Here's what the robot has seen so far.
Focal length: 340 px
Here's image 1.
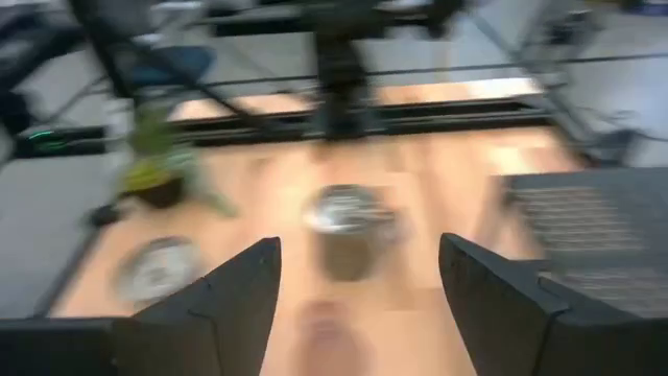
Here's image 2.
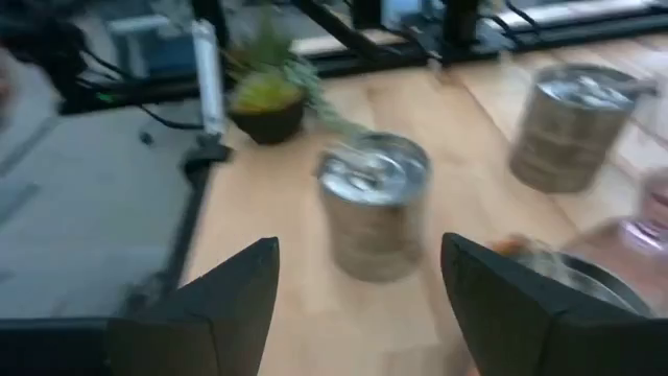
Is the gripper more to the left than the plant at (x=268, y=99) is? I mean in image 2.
no
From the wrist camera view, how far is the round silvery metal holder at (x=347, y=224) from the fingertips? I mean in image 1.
9.7 in
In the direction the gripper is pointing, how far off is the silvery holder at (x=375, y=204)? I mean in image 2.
3.8 in
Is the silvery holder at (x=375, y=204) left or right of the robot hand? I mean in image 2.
right
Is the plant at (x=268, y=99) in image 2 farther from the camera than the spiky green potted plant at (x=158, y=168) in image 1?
no
